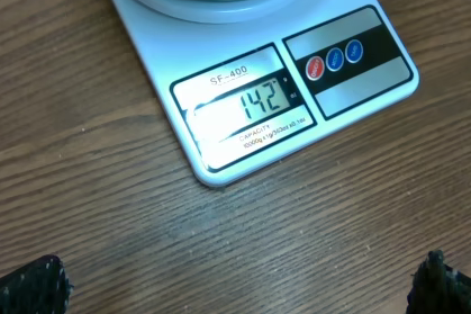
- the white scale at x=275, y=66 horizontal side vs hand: Right.
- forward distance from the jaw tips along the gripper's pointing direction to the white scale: 142mm.
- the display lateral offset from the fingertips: Left by 14mm.
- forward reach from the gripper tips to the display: 119mm.
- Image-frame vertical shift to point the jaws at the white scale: Up.
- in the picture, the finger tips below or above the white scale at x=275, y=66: Below.
